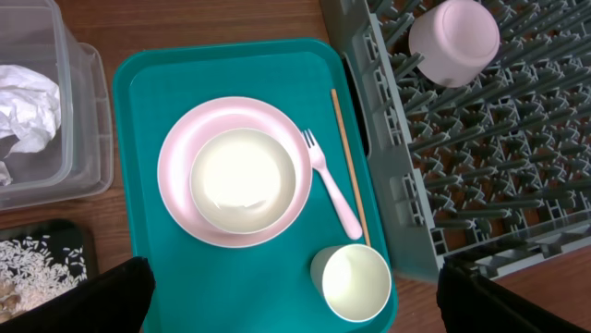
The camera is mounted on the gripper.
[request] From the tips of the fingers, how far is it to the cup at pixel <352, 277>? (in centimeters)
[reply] 29.3cm in a straight line.
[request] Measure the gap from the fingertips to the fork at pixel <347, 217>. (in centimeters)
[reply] approx 31.2cm
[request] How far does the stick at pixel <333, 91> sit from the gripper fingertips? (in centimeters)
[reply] Around 37.0cm to the stick at pixel <333, 91>.
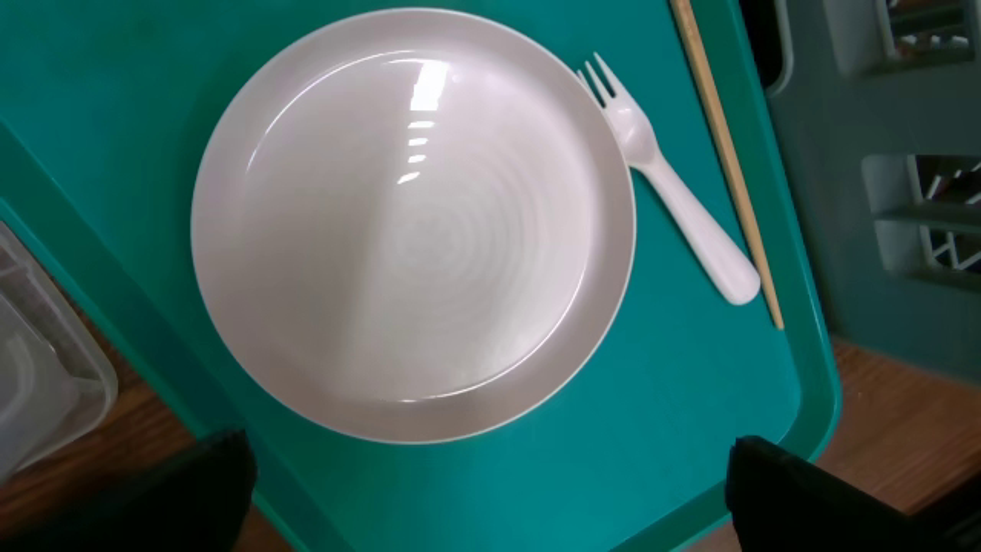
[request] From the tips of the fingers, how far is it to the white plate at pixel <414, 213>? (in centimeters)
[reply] 14.6cm in a straight line.
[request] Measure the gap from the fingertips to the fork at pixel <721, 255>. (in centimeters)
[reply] approx 20.7cm
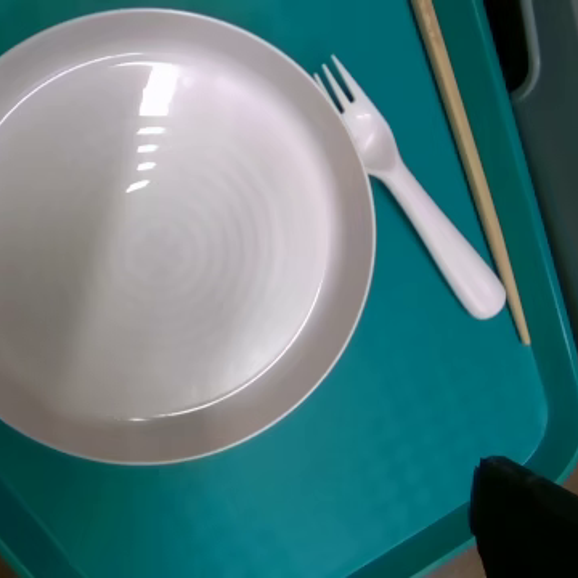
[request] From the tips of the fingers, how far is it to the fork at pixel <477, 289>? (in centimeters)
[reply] 21.5cm in a straight line.
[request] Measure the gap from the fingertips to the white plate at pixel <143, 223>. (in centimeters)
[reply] approx 14.6cm
